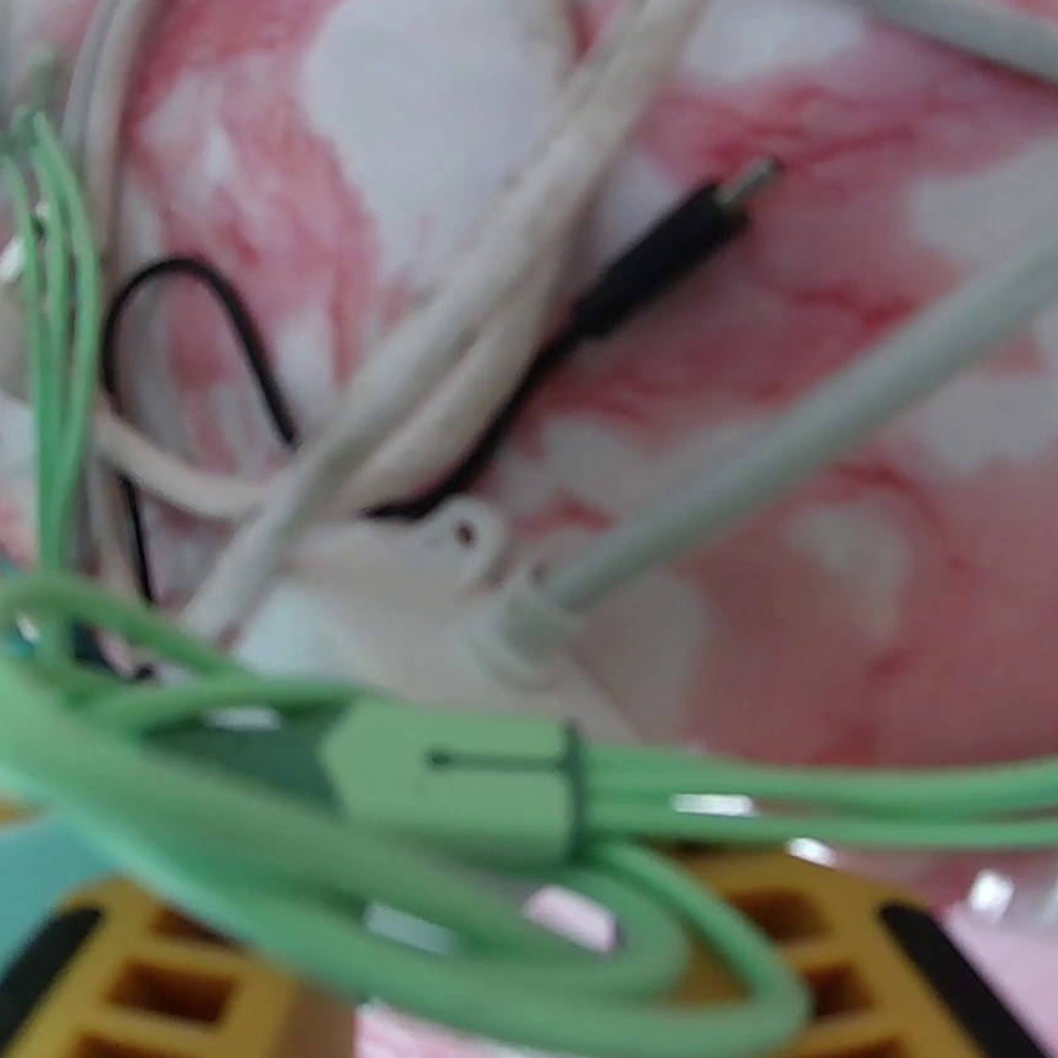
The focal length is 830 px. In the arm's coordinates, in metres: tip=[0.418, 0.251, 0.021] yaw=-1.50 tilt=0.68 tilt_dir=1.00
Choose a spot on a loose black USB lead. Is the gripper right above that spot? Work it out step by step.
Loose black USB lead: pixel (667, 243)
Spot straight below the gripper: (599, 779)
Gap right in the image: about 0.012 m
Gap up in the image: about 0.070 m
Image right, in the arm's axes = (cos(yaw), sin(yaw)) = (cos(-1.50), sin(-1.50)) = (0.071, -0.997)
Image up, in the arm's axes = (-sin(yaw), cos(yaw)) = (0.997, 0.071)
Move = gap right * image right + gap up * image up = 0.012 * (0.071, -0.997) + 0.070 * (0.997, 0.071) = (0.071, -0.007) m
Target = tip + move = (0.418, 0.251) + (0.071, -0.007) = (0.489, 0.244) m
Length of the move = sqrt(0.071^2 + (-0.007)^2) = 0.071 m
Lined up (within 0.02 m)? 0.071 >= 0.02, so no
